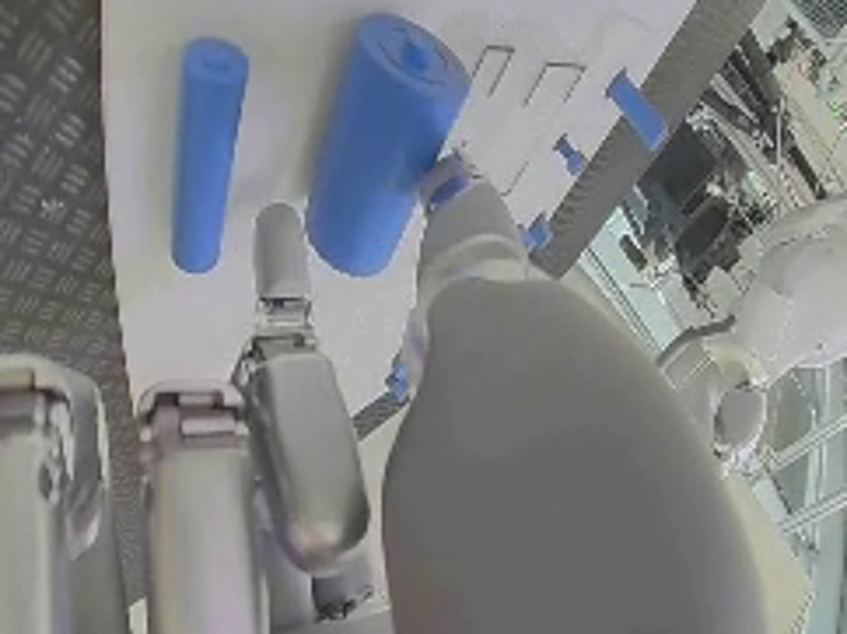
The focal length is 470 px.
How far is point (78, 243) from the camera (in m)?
0.109
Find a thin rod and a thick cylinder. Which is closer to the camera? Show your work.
Thin rod: at (204, 152), depth ≈ 9.5 cm
Thick cylinder: at (379, 138), depth ≈ 12.0 cm
Comparison: 9.5 < 12.0
Answer: thin rod
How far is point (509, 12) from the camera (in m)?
0.158
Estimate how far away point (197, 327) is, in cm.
16.9
